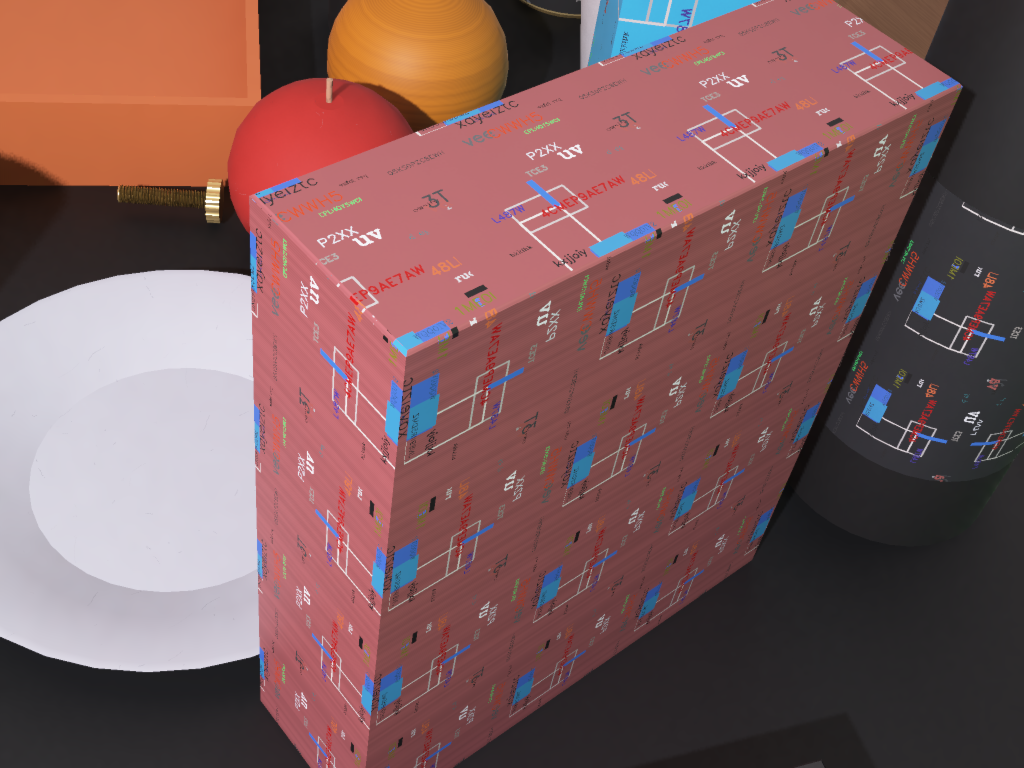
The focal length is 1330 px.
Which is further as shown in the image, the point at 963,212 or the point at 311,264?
the point at 963,212

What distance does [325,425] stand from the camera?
0.296 metres

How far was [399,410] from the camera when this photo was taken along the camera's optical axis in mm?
264

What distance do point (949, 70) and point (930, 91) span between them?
65 millimetres

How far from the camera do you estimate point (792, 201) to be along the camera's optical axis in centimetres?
31.9

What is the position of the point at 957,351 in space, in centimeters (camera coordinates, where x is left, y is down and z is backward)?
(-14.6, -1.1, -43.5)

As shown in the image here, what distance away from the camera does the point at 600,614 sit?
0.422m

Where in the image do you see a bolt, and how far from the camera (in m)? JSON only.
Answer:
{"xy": [179, 198], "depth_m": 0.574}

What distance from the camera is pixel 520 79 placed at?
27.06 inches

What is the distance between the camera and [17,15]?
2.179 feet

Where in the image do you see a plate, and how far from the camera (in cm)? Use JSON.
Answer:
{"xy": [131, 473], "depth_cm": 48.2}

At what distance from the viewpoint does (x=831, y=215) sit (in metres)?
0.340

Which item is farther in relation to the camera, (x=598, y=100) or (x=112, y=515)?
(x=112, y=515)

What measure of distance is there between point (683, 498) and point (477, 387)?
14.3cm

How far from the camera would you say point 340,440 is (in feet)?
0.961

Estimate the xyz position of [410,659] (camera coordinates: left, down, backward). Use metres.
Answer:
(0.026, 0.072, -0.346)

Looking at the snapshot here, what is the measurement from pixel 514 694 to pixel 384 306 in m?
0.195

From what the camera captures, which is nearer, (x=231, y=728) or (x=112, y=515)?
(x=231, y=728)

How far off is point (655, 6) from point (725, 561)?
0.206 metres
